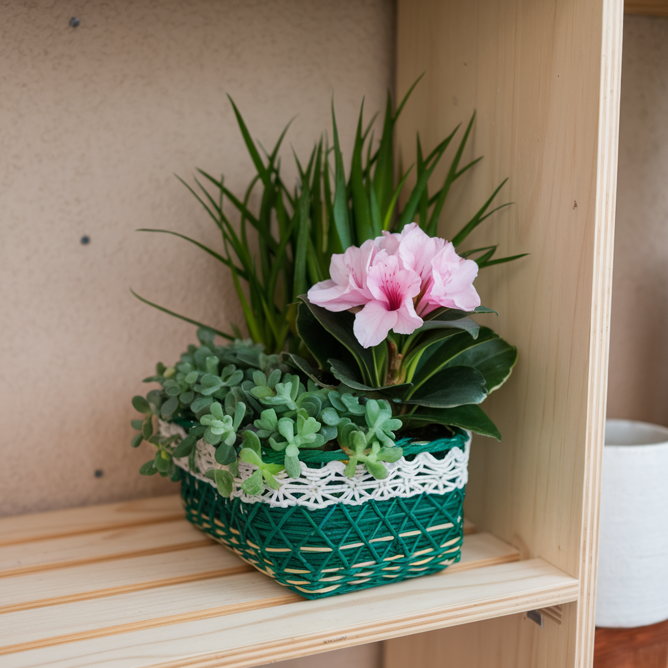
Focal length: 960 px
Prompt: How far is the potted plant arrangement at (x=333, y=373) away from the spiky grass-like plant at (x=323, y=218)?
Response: 195 millimeters.

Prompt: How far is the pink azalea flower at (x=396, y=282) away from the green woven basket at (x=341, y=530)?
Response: 174 millimeters.

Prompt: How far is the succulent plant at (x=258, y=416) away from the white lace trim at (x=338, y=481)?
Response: 79 millimeters.

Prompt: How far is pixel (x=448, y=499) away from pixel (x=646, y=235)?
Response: 476 millimeters.

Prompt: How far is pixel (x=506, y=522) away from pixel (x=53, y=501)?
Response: 410 millimeters.

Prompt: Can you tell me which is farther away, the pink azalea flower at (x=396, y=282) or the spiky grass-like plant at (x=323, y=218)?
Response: The spiky grass-like plant.

